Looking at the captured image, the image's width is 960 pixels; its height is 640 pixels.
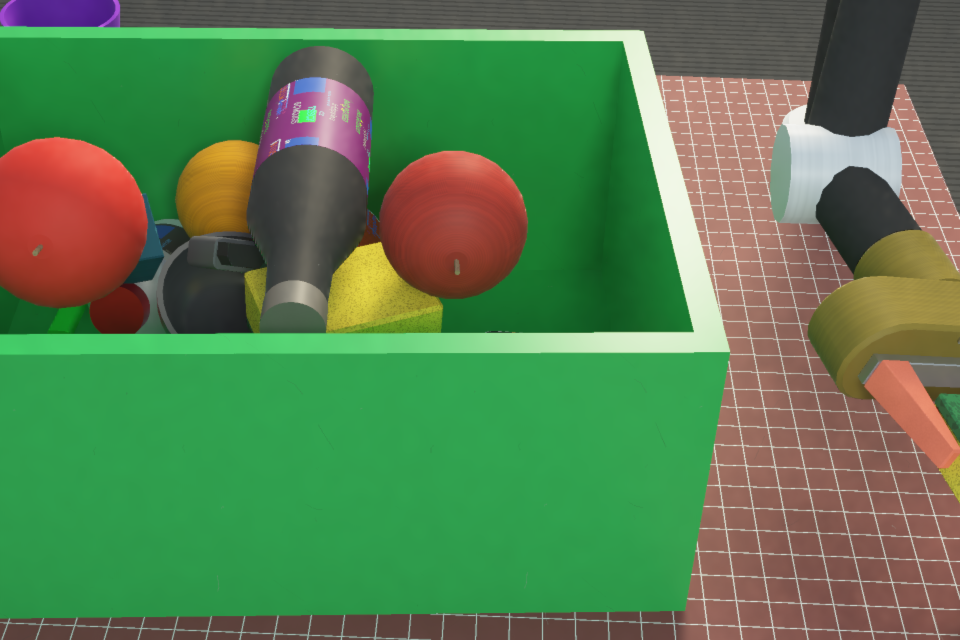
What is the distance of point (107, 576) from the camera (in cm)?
68.6

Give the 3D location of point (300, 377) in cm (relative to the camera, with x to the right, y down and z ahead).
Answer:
(-7.7, 2.5, 61.1)

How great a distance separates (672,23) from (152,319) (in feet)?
8.169

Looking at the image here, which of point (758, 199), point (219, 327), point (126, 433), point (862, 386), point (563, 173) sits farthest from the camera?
point (758, 199)

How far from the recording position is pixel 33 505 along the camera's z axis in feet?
2.146

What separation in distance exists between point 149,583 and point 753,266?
18.19 inches

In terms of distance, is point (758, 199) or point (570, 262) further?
point (758, 199)

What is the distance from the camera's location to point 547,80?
0.849 meters

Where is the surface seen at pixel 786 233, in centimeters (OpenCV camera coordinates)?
(21.2, -6.0, 98.2)

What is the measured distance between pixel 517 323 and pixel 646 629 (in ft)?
0.809

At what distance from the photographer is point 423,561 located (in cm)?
68.7

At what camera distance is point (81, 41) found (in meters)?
0.823

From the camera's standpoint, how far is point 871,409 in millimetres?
840

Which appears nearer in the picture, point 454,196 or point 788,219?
point 454,196

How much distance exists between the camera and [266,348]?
605 millimetres

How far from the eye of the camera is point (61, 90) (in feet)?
2.762

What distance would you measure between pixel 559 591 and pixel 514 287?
0.268 meters
